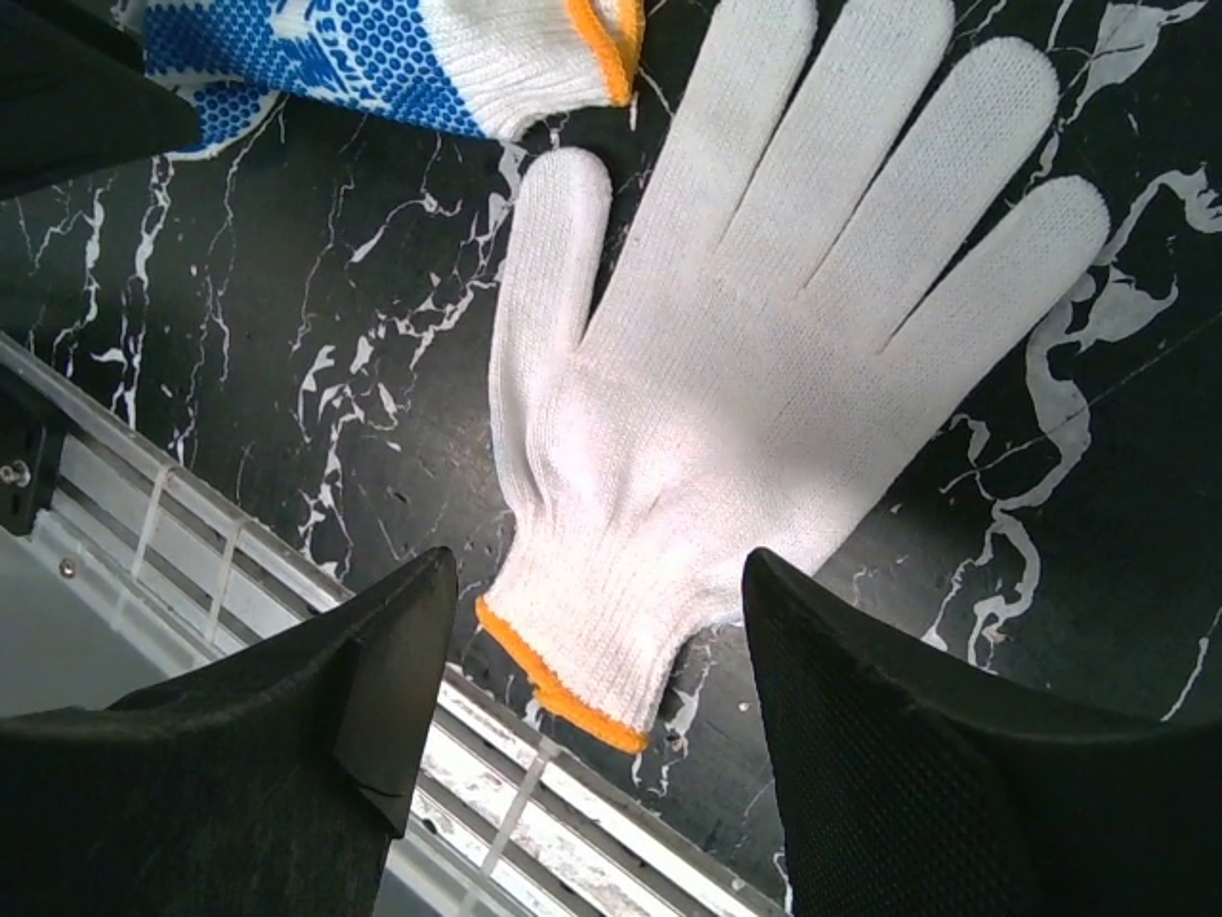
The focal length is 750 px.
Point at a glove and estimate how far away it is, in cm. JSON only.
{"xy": [778, 348], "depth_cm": 21.3}
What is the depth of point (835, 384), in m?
0.208
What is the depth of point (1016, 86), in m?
0.181
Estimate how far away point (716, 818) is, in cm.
24.2
